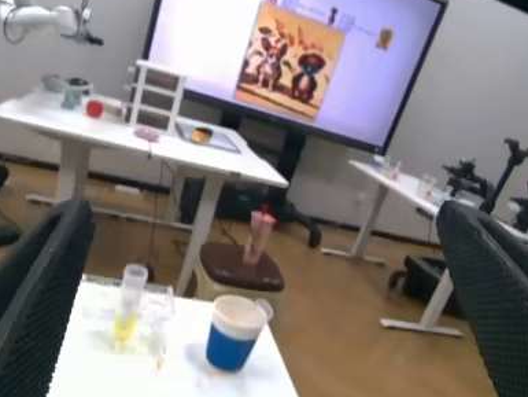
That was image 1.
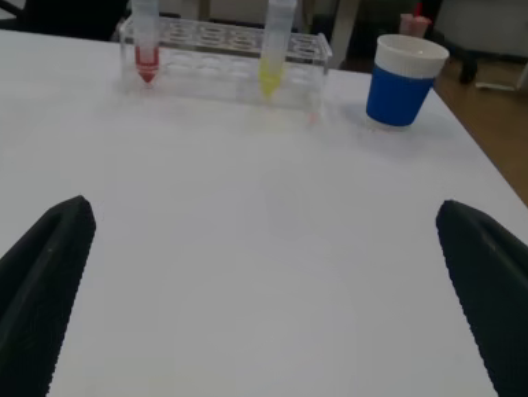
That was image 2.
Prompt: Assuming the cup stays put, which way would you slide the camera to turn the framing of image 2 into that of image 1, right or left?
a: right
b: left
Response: a

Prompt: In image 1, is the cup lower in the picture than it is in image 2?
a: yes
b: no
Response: a

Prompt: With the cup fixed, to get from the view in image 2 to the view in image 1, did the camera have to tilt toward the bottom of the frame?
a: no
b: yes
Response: a

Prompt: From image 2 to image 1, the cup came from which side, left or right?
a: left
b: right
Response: b

